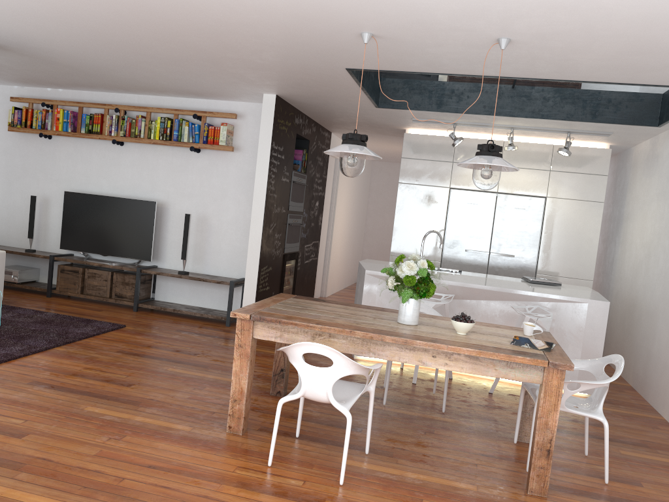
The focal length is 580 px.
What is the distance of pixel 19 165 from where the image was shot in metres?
7.32

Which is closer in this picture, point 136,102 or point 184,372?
point 184,372

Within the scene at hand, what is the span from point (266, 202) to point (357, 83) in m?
1.67

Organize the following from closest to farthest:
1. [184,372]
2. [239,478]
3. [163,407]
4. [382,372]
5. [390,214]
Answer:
[239,478]
[163,407]
[184,372]
[382,372]
[390,214]

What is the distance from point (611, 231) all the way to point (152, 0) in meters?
6.05

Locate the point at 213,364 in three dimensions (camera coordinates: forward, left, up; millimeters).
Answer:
(4852, 1015, -949)

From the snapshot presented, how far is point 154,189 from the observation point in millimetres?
6904

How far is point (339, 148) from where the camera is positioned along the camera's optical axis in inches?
140

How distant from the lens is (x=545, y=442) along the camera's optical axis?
305 cm

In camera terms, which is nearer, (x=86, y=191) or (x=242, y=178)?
(x=242, y=178)

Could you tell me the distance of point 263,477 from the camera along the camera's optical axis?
9.66 ft

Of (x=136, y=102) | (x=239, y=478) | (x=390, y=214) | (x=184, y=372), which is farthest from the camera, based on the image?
(x=390, y=214)

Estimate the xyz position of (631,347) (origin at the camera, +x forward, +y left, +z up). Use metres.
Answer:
(5.85, -3.00, -0.97)

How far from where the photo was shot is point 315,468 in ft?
10.2

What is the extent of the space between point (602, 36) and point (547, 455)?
230cm

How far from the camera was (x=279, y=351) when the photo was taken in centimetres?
420

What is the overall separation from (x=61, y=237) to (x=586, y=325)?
232 inches

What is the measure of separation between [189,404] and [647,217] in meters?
4.78

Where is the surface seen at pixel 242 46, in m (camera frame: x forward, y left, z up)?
(4.24, 0.67, 1.50)

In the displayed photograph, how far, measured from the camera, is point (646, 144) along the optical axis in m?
6.21

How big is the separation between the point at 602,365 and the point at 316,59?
2.92 m

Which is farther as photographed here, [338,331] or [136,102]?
[136,102]

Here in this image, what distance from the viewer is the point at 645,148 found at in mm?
6245
